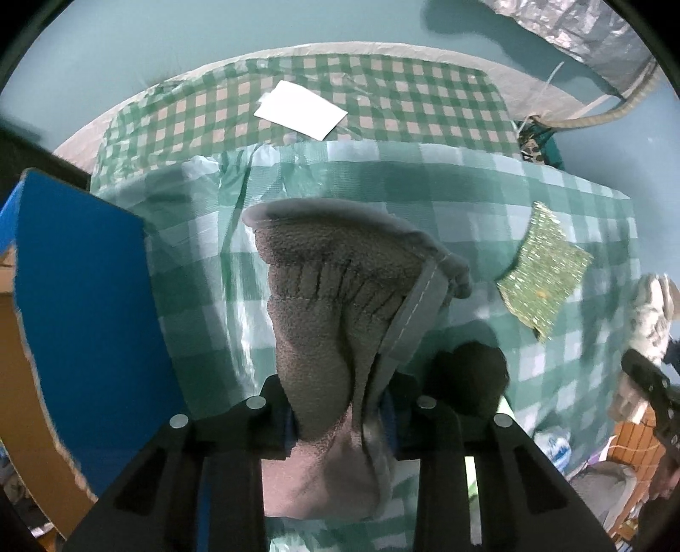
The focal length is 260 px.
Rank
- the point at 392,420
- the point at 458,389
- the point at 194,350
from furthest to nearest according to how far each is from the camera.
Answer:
1. the point at 194,350
2. the point at 458,389
3. the point at 392,420

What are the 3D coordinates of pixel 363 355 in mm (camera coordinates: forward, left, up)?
(90, -9, -25)

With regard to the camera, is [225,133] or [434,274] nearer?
[434,274]

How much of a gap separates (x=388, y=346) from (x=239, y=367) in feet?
0.36

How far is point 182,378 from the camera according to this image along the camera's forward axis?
0.498 feet

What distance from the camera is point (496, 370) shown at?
0.13 metres

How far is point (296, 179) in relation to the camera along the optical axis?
160 millimetres

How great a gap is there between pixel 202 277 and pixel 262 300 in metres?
0.04

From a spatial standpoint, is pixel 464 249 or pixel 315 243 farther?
pixel 464 249

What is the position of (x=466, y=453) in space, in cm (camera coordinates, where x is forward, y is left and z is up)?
(6.2, -4.0, -5.2)

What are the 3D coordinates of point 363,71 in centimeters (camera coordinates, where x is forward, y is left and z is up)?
(48.8, -6.2, 53.8)

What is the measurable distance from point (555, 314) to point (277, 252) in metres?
0.22

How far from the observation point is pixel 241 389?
0.15m

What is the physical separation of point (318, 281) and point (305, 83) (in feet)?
2.03

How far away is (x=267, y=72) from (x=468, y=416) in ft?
2.39

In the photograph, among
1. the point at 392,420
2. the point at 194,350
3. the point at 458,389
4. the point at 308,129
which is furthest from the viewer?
the point at 308,129

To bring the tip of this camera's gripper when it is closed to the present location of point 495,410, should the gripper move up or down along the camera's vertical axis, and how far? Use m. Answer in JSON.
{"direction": "down", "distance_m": 0.043}

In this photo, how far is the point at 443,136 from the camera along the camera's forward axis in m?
0.53

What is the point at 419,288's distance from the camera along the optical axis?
8.3 centimetres

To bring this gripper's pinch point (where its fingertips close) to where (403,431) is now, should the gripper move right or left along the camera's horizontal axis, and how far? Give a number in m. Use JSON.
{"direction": "right", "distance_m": 0.020}

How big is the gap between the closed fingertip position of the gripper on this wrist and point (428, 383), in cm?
6.8

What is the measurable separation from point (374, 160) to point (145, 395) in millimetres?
210

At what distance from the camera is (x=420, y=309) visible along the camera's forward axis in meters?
0.08

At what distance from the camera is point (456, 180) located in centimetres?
17.0

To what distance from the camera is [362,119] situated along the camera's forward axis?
1.666 feet

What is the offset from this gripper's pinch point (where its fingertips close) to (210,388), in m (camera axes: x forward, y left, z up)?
(0.023, 0.088, -0.036)

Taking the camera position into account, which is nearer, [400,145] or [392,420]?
[392,420]
